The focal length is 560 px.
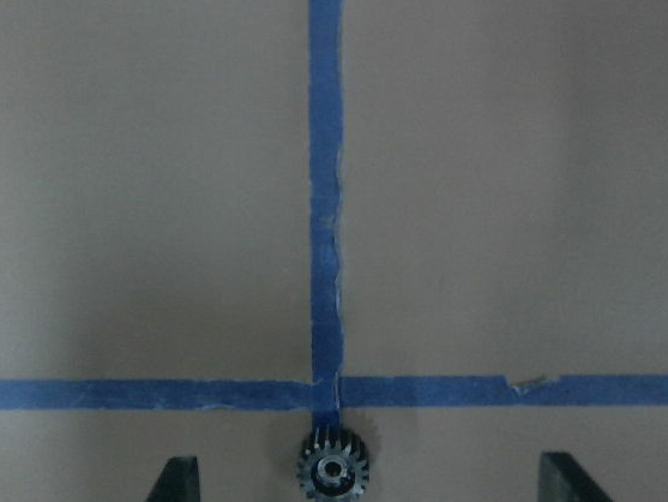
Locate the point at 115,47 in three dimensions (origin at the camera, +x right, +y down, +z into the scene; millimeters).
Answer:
(-64, -59, 163)

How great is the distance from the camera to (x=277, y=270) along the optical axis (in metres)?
0.17

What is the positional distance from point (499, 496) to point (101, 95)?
17.4 centimetres

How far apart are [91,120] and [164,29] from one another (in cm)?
3.4

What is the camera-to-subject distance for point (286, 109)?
16.4 centimetres

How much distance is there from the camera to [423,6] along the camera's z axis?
0.528 ft

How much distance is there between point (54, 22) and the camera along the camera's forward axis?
0.16 m

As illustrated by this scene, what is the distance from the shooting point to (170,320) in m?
0.17

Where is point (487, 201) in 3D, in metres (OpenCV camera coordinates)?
(0.045, -0.015, 0.166)

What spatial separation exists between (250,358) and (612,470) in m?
0.12

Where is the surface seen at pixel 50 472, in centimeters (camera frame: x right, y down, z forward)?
(-9.2, 7.2, 17.6)

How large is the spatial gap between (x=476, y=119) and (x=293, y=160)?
5.5cm

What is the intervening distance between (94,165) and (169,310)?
49 mm

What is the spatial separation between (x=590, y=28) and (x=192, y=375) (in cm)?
15.6

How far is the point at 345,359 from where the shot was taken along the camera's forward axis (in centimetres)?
17.2

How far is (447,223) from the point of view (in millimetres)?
167

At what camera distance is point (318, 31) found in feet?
0.53

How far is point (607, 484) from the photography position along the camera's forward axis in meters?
0.17
